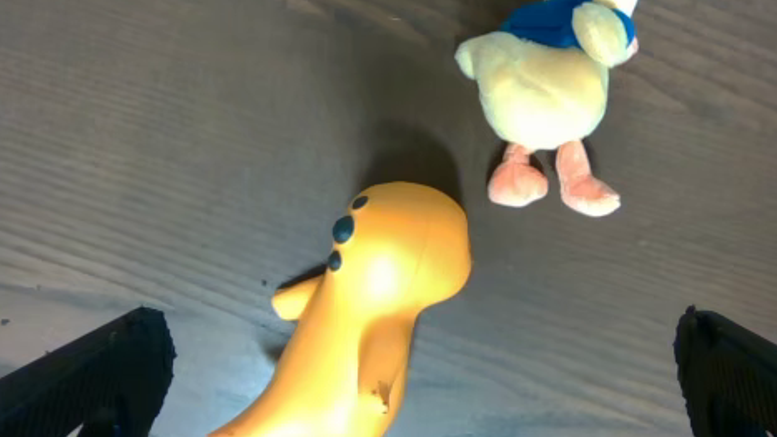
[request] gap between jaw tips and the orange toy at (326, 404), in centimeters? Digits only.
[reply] 14.9
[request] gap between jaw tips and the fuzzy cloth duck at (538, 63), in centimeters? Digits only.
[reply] 18.5
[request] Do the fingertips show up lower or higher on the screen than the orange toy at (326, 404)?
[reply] higher
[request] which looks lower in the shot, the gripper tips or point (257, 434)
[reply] point (257, 434)
